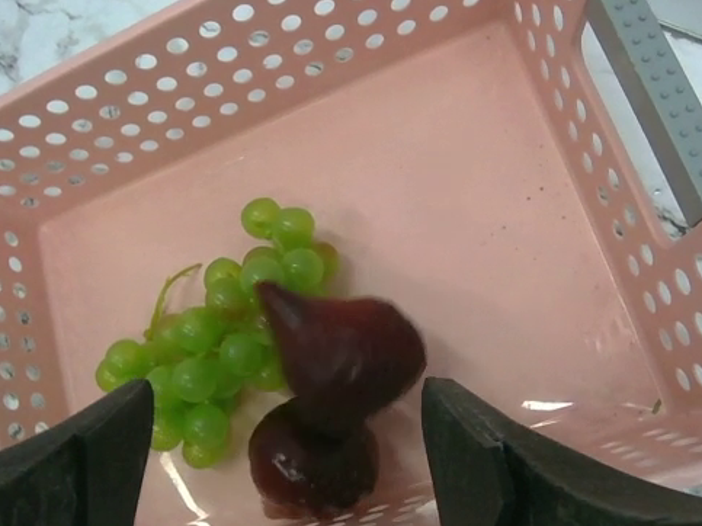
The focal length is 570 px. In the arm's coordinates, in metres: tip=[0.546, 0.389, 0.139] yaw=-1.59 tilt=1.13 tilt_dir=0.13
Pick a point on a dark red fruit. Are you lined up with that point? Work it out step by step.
Dark red fruit: pixel (308, 474)
Spot straight below the gripper: (332, 399)
Error right in the image: about -0.015 m
Error up in the image: about -0.025 m
Image right, in the arm's axes = (cos(yaw), sin(yaw)) = (cos(-1.59), sin(-1.59)) = (-0.019, -1.000)
Image up, in the arm's axes = (-sin(yaw), cos(yaw)) = (1.000, -0.019)
Move = error right * image right + error up * image up = -0.015 * (-0.019, -1.000) + (-0.025) * (1.000, -0.019) = (-0.025, 0.015) m
New position = tip + move = (0.546, 0.389) + (-0.025, 0.015) = (0.521, 0.404) m
Length of the move = sqrt((-0.025)^2 + 0.015^2) = 0.029 m
Lined up (within 0.02 m)? 0.029 >= 0.02, so no
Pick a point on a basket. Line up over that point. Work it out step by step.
Basket: pixel (416, 103)
Spot straight below the gripper: (332, 399)
Error right in the image: about 0.029 m
Error up in the image: about 0.142 m
Image right, in the arm's axes = (cos(yaw), sin(yaw)) = (cos(-1.59), sin(-1.59)) = (-0.019, -1.000)
Image up, in the arm's axes = (-sin(yaw), cos(yaw)) = (1.000, -0.019)
Move = error right * image right + error up * image up = 0.029 * (-0.019, -1.000) + 0.142 * (1.000, -0.019) = (0.141, -0.032) m
New position = tip + move = (0.546, 0.389) + (0.141, -0.032) = (0.687, 0.357) m
Length of the move = sqrt(0.141^2 + (-0.032)^2) = 0.145 m
Lined up to begin with (within 0.02 m)? 0.145 >= 0.02, so no
